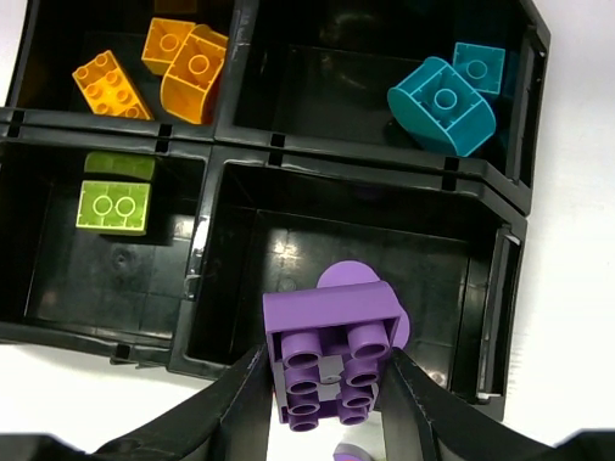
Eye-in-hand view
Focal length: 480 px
1. How wide is the green brick seen at (112, 207), for grasping purposes? A rough figure will do.
34 mm
2. How far does the camera sit from the purple brick seen at (331, 335)? A rough figure will do.
121 mm
3. The green brick seen at (112, 207) — depth? A rough figure will do.
314 mm
